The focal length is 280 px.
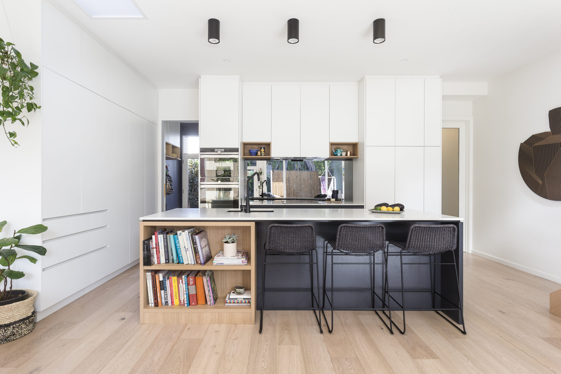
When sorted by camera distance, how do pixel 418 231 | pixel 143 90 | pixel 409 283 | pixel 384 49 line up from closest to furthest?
pixel 418 231 → pixel 409 283 → pixel 384 49 → pixel 143 90

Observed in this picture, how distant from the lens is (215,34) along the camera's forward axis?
2688 millimetres

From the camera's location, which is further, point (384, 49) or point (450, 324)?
point (384, 49)

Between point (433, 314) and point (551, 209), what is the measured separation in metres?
2.33

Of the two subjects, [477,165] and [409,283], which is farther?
[477,165]

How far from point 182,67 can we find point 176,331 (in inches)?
129

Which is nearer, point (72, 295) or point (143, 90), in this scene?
point (72, 295)

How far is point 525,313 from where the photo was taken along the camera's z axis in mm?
2521

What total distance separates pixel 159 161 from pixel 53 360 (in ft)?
11.1

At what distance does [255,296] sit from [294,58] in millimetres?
2857

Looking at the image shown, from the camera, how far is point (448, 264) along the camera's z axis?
226 centimetres

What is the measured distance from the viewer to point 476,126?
185 inches

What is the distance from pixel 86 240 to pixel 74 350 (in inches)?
49.7

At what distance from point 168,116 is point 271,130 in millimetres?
1812

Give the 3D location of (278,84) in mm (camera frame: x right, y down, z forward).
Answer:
(-26, -1595, 4414)

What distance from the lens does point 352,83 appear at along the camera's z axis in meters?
4.44

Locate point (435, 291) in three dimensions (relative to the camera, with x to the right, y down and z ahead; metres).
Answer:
(1.41, 0.95, 2.58)

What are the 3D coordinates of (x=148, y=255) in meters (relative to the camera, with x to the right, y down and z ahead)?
(-1.09, 0.56, 2.34)

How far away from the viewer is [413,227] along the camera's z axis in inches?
85.5

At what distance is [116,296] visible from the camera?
9.62 ft

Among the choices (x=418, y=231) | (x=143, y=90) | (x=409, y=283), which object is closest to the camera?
(x=418, y=231)

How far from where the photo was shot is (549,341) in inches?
81.4

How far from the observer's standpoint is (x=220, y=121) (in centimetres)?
418
